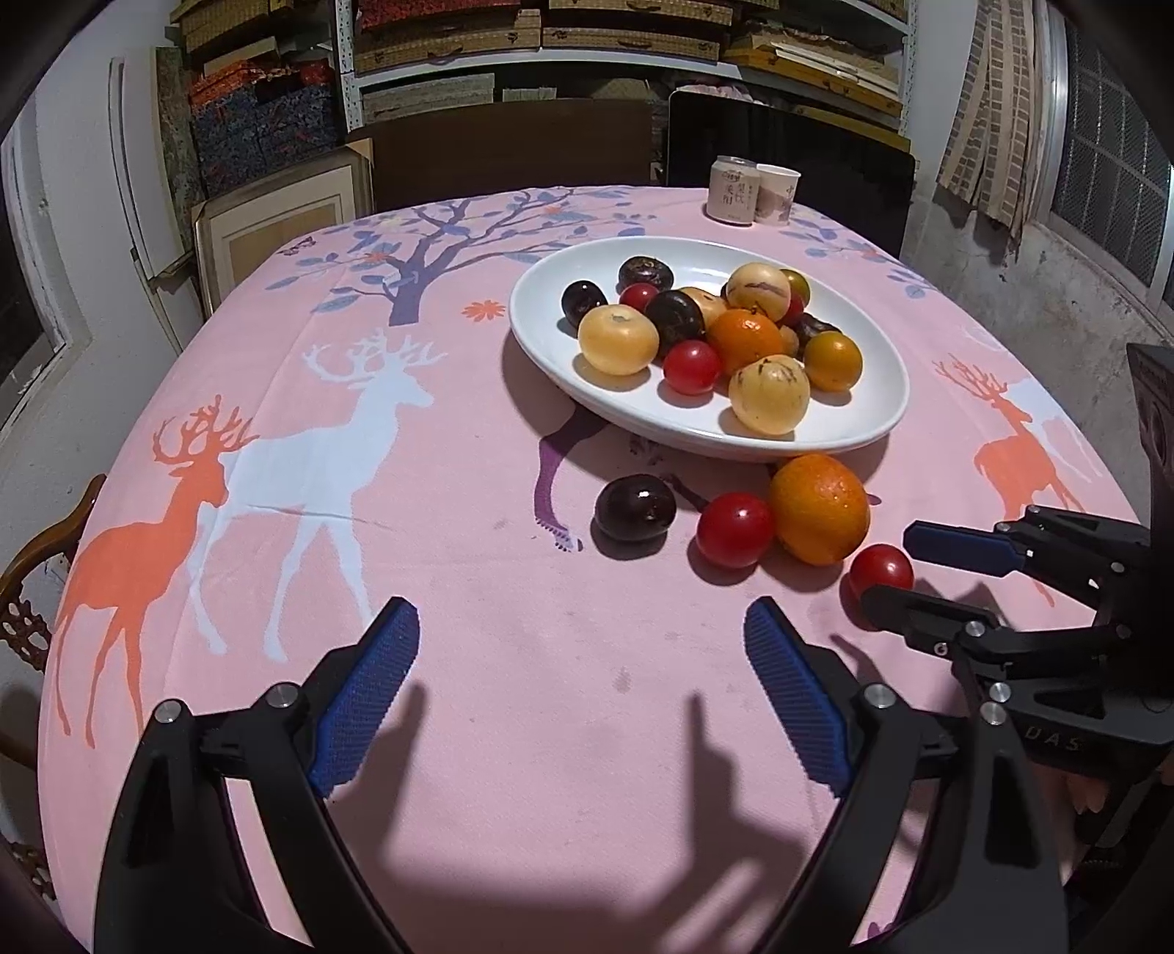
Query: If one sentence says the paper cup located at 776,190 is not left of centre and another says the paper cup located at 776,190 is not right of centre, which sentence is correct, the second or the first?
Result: the first
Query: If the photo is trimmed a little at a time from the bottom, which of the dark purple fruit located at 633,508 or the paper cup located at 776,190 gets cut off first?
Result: the dark purple fruit
